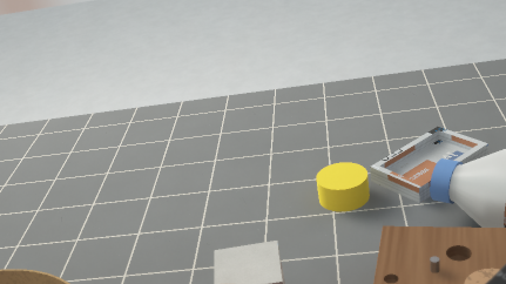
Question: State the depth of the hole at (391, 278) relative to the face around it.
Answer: 0.4 cm

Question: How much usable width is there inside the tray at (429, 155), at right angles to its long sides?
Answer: 4.0 cm

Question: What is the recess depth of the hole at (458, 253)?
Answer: 0.8 cm

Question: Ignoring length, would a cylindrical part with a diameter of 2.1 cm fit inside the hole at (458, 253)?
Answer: no

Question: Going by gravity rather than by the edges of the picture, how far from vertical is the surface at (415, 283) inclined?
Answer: 90°

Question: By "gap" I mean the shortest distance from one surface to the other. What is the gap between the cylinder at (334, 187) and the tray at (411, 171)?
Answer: 1.0 cm

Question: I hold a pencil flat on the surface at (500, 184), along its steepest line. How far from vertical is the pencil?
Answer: 43°

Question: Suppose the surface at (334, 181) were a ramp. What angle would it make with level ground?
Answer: 0°

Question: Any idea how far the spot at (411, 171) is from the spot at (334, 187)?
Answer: 7.1 cm

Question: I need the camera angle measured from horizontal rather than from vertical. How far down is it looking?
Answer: 28°

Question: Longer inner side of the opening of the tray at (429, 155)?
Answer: 7.1 cm

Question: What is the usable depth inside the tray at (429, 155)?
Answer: 0.9 cm

